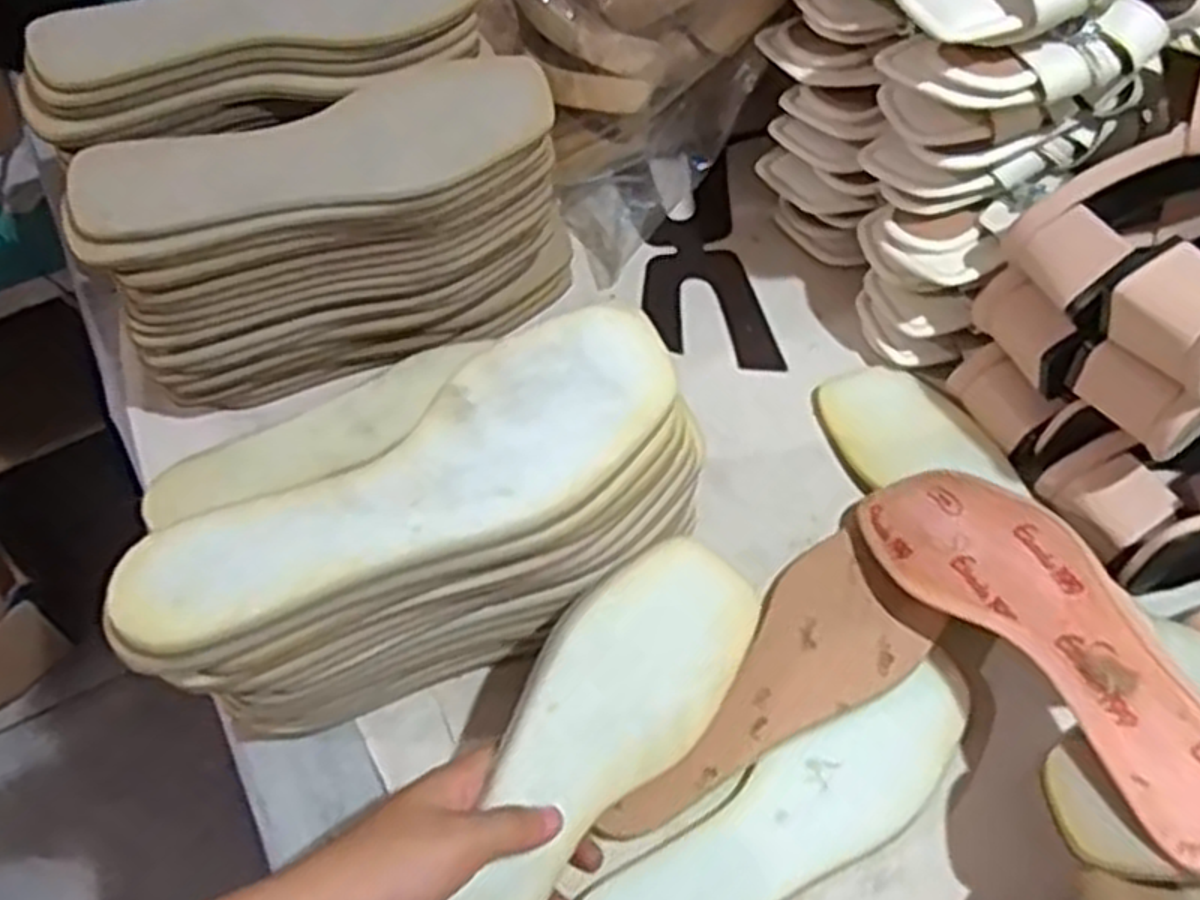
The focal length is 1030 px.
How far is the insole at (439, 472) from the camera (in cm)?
42.4
